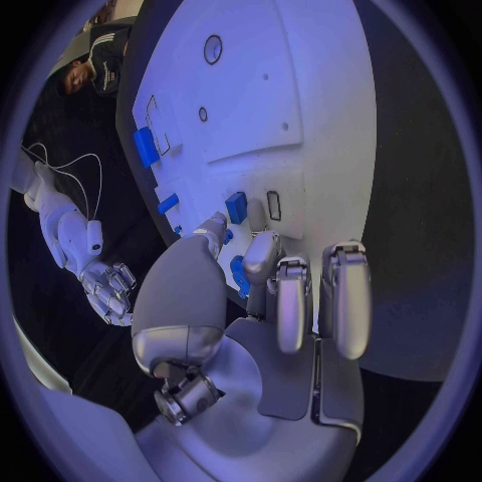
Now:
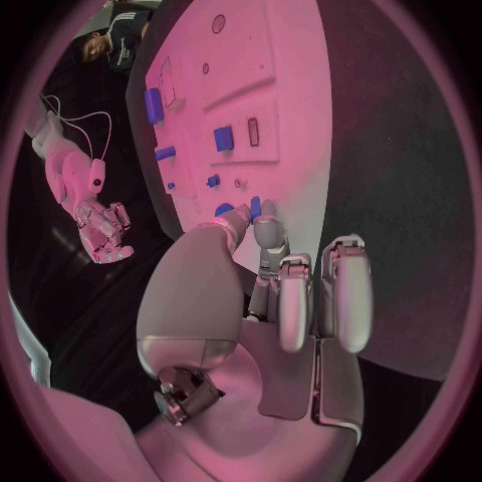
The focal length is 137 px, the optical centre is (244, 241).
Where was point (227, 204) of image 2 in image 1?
[240, 256]
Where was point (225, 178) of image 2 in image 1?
[239, 236]
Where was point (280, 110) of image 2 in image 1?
[308, 185]
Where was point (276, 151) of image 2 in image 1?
[301, 228]
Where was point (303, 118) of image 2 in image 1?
[335, 199]
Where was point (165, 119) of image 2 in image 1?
[161, 160]
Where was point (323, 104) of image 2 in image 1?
[361, 186]
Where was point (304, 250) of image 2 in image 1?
hidden
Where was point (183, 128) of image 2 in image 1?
[184, 175]
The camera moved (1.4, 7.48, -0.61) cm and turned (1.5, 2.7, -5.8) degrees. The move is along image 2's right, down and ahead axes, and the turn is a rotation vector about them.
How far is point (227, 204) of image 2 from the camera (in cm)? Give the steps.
In image 1: (240, 256)
Lens distortion: too large to triangulate
Estimated depth ≈ 21.7 cm
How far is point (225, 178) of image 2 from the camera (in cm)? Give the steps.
In image 1: (239, 236)
Lens distortion: too large to triangulate
Estimated depth ≈ 19.7 cm
